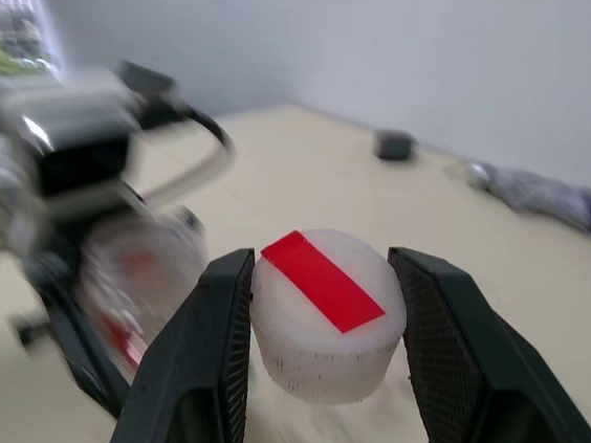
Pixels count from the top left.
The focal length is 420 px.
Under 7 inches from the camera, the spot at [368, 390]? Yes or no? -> Yes
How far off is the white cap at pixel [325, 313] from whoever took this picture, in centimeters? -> 8.4 centimeters
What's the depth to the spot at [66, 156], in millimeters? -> 140 millimeters
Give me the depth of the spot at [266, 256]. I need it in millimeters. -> 98 millimeters
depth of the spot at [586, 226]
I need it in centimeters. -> 49.6 centimeters
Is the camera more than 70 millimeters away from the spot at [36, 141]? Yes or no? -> Yes
